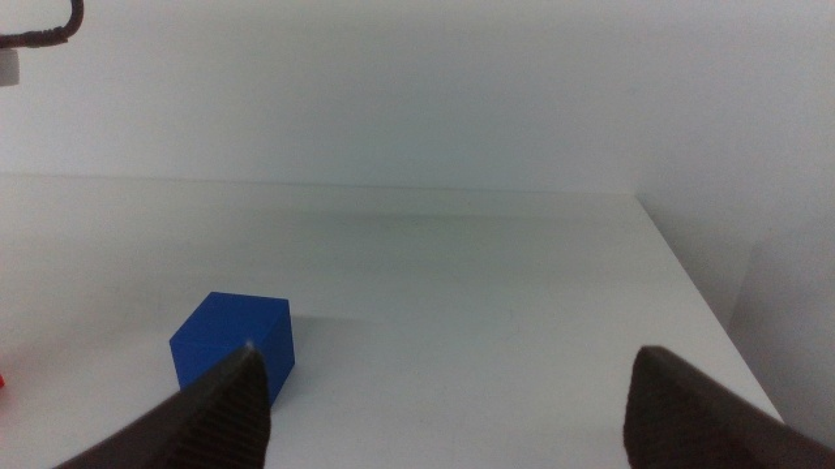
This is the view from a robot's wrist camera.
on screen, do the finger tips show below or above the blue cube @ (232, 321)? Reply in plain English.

In the photo, the finger tips are below the blue cube @ (232, 321).

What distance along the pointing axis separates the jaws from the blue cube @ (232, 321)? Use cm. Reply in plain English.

Looks like 21 centimetres.

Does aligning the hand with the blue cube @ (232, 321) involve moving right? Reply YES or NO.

NO

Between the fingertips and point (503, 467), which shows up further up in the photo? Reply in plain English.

In the photo, the fingertips appear further up.

